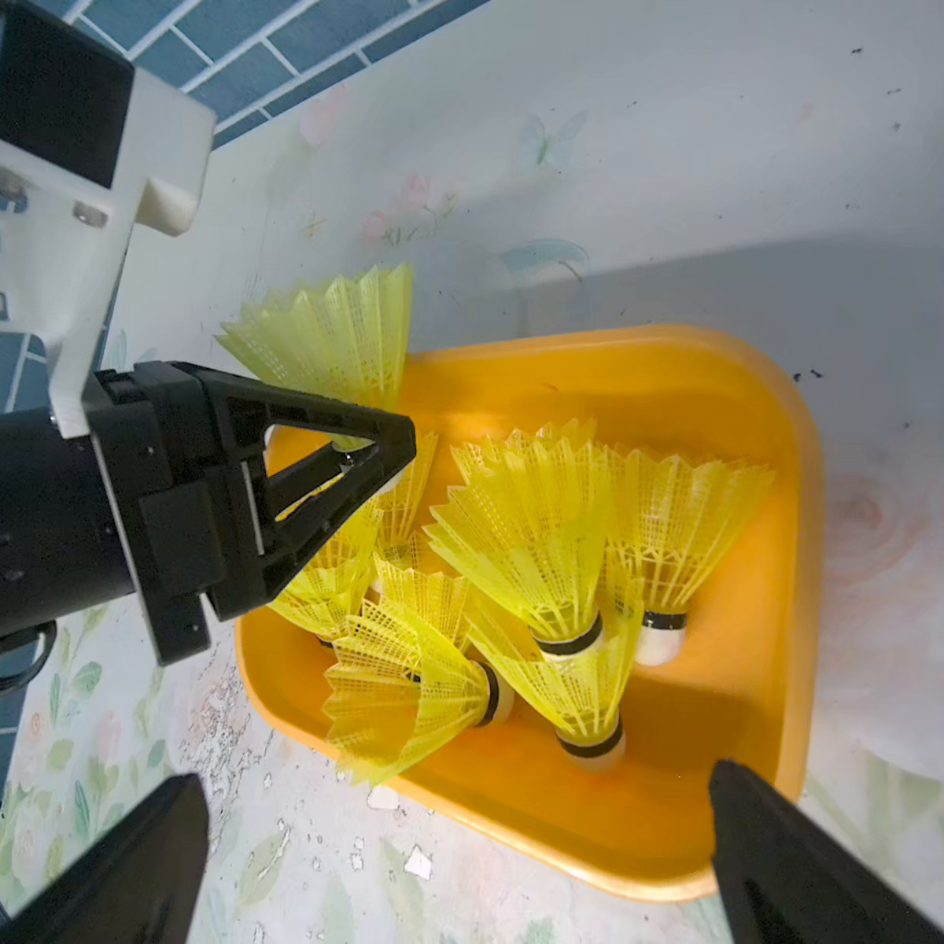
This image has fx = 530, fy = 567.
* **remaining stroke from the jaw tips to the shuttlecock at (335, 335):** 14.9 centimeters.
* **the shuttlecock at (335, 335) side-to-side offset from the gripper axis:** 4.3 centimeters left.
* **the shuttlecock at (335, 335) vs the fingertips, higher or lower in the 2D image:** Higher.
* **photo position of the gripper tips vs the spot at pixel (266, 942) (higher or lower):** Higher.
